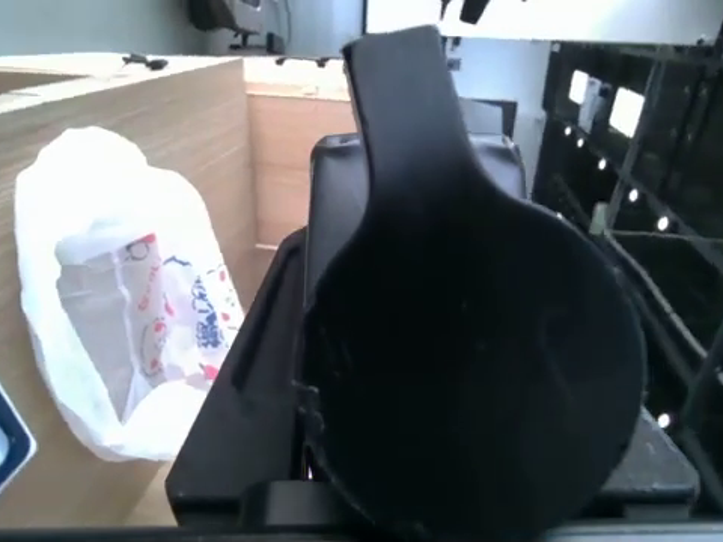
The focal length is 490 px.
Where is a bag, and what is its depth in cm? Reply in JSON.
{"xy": [128, 295], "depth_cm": 53.5}
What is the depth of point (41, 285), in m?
0.338
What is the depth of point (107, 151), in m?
0.393
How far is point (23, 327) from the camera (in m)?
0.404
